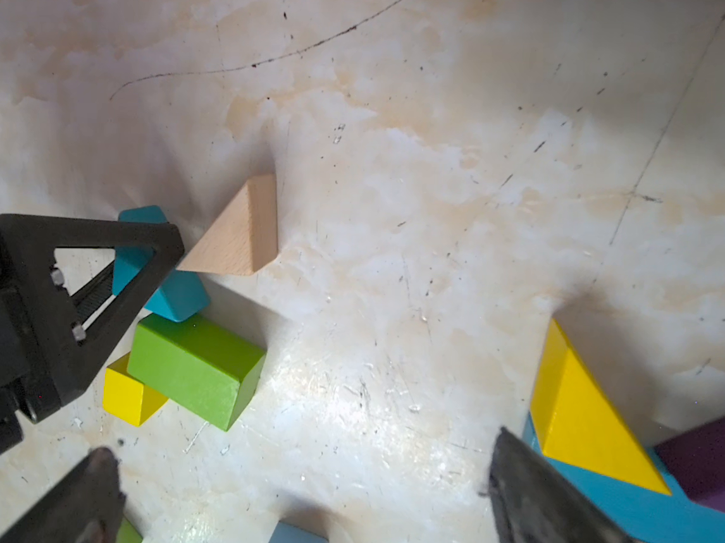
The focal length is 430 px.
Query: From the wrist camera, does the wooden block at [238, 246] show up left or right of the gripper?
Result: left
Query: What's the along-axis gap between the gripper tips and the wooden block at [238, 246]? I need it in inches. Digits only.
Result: 4.0
